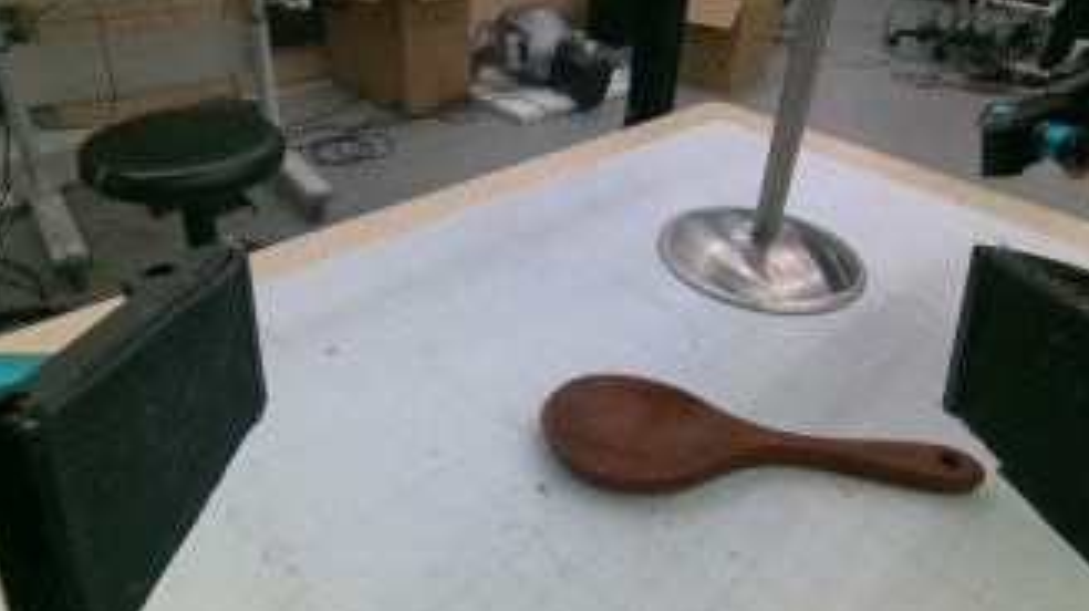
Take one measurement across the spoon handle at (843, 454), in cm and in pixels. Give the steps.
Physical size ≈ 10.9 cm
Edges: (755, 442), (985, 475)
Size in pixels = √((985 − 755)² + (475 − 442)²) = 232 px
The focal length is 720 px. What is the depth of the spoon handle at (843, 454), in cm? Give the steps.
Distance = focal length × physical size ÷ size in pixels = 720 × 10.9 ÷ 232 = 33.8 cm
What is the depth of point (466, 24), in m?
2.496
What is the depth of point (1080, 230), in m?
0.601
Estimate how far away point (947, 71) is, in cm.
328.7
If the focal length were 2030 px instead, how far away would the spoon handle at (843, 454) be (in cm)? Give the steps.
Distance = focal length × physical size ÷ size in pixels = 2030 × 10.9 ÷ 232 = 95.4 cm
